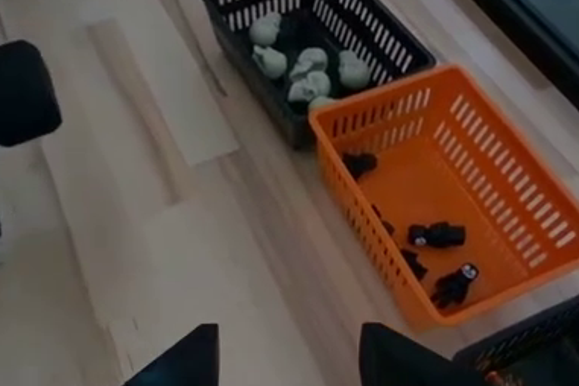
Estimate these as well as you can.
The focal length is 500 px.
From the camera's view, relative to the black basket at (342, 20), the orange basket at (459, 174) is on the right.
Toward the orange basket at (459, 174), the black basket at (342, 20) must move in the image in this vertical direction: down.
